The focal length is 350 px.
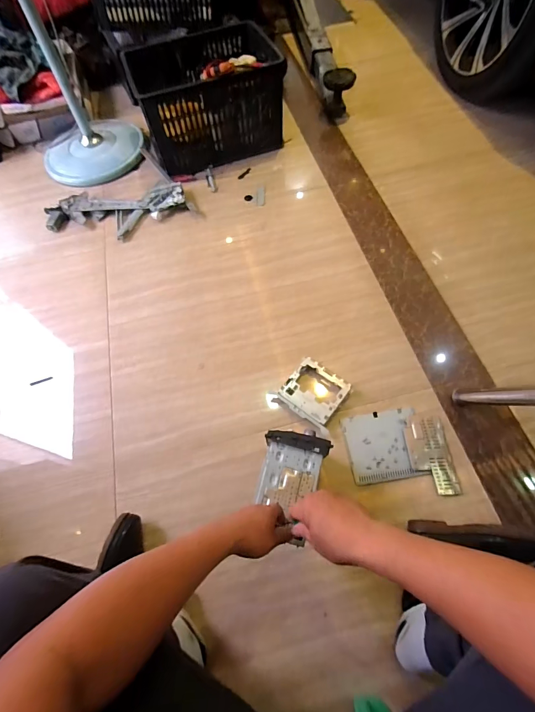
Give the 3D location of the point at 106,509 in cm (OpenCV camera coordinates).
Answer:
(-36.8, 35.3, 80.0)

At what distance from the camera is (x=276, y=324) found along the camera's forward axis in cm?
98.8

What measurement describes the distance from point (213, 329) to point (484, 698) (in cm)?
84.8

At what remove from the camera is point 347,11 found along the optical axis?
1.860m

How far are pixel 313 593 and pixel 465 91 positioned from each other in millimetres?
1819

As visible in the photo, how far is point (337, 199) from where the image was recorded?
122.2 cm

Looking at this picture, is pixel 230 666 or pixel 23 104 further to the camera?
pixel 23 104

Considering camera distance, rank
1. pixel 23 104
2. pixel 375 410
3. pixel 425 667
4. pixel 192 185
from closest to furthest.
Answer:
pixel 425 667, pixel 375 410, pixel 192 185, pixel 23 104

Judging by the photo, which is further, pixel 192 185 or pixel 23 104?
pixel 23 104

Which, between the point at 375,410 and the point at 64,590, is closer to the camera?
the point at 64,590

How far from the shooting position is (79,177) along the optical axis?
4.726ft

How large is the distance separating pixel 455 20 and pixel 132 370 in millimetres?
1793

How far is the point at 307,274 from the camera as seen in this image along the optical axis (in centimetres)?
106.0

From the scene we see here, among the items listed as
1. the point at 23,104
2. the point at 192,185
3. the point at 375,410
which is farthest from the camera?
the point at 23,104

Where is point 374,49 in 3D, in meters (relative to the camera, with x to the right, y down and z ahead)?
(0.548, -1.571, 1.791)

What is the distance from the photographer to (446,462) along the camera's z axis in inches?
31.95

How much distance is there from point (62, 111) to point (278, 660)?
6.609 ft

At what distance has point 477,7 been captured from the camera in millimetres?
1265

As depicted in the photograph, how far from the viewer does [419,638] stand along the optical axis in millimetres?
585

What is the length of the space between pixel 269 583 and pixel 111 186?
56.22 inches

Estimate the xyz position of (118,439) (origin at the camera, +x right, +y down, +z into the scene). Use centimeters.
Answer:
(-37.0, 20.8, 86.9)

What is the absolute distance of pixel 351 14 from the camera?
1.859 m

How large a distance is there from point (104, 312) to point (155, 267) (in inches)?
8.41
